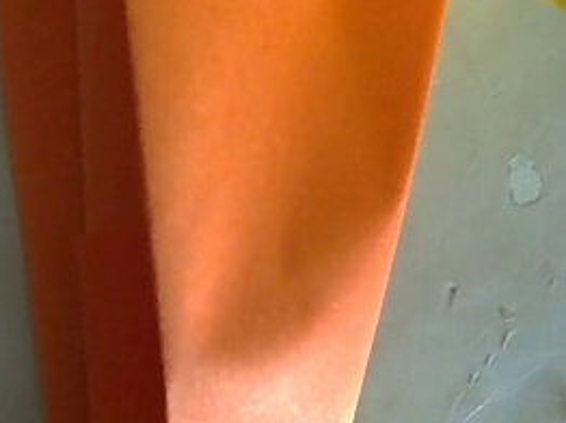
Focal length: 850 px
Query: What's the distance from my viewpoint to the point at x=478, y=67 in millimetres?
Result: Approx. 108 mm
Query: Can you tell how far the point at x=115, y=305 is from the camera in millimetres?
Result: Approx. 75 mm
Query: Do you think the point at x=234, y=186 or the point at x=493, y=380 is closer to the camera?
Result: The point at x=234, y=186
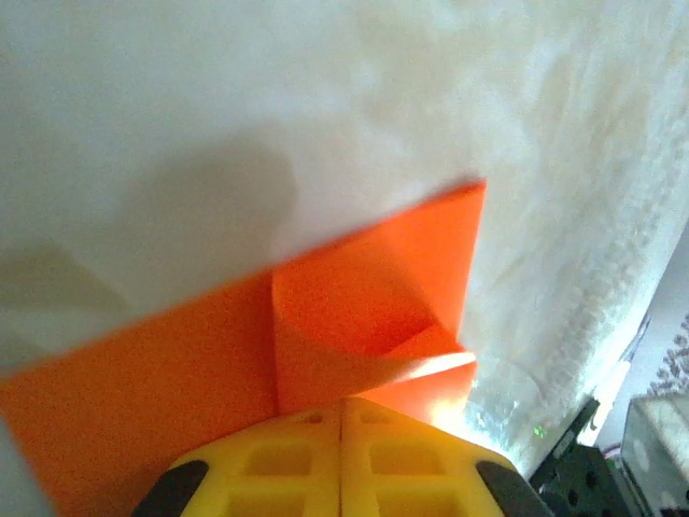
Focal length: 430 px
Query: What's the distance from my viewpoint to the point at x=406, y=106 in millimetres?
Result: Approx. 74 mm
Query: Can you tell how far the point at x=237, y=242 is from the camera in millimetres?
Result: Approx. 60 mm
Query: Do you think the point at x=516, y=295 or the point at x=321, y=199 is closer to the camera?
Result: The point at x=321, y=199
